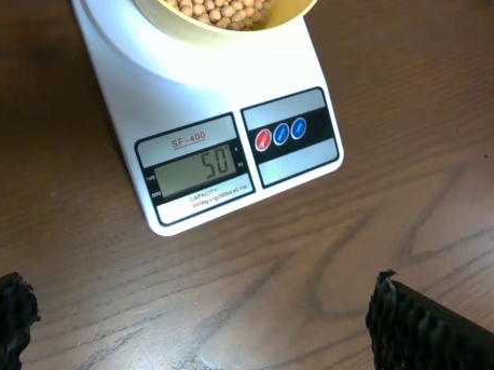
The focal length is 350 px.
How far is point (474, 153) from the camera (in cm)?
31.6
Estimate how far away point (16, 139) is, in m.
0.209
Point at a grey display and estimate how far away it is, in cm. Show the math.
Location: (205, 166)
Edge pixels: (159, 183), (232, 158)
Apparent size = sqrt((232 - 159)^2 + (183 - 158)^2) = 77 px
Physical size: about 5.0 cm
Depth = focal length * physical size / apparent size = 350 * 5.0 / 77 = 22.7 cm
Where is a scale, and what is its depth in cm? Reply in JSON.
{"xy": [221, 109], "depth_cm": 22.5}
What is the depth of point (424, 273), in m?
0.287
